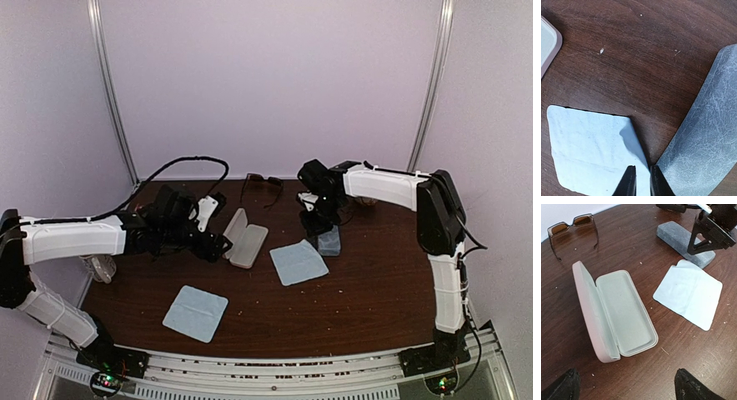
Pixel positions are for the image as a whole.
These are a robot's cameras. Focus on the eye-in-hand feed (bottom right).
Input: Horizontal alignment with the open pink case located at [614, 314] requires moving which way, left or right?
Output: left
Input: How far forward is the open pink case located at [614, 314], measured from the fingertips along where the gripper points?
Output: 15.7 cm
